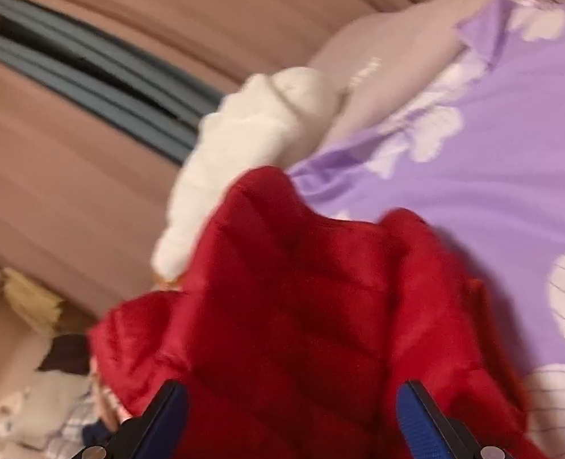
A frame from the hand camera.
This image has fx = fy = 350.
closer one? the spot at pixel 375,276 / the spot at pixel 67,215
The spot at pixel 375,276
How far back from the lens is the spot at pixel 559,144?
Approx. 20.4 cm
Please report the distance between the lens and the spot at pixel 360,183.
Approx. 50.0 cm
Which of the two, the spot at pixel 97,54 or the spot at pixel 474,268, is further from the camera?
The spot at pixel 97,54
Tell me how far into the scene the spot at pixel 344,87 sits, measured from the camera.
Approx. 66.4 cm
